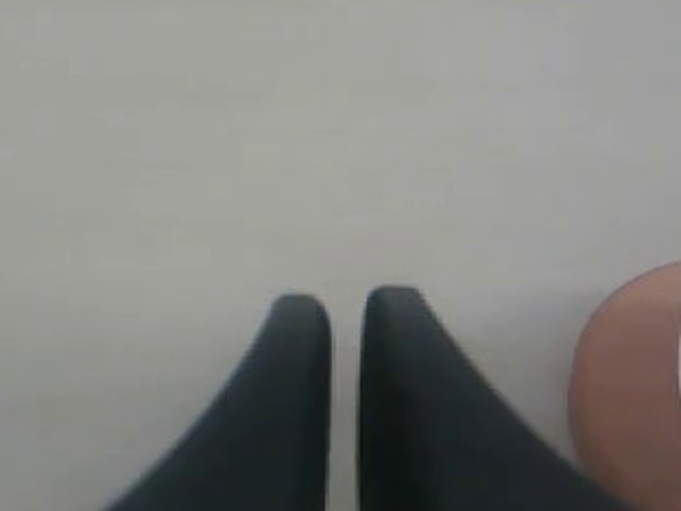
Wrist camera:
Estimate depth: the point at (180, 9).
Roughly 58.1 centimeters.
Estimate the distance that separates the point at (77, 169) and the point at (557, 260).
Roughly 20.7 centimeters.
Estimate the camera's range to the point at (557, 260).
Roughly 41.2 centimeters.
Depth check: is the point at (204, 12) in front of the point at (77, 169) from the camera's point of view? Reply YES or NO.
NO.
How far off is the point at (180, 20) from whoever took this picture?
Roughly 57.2 centimeters.
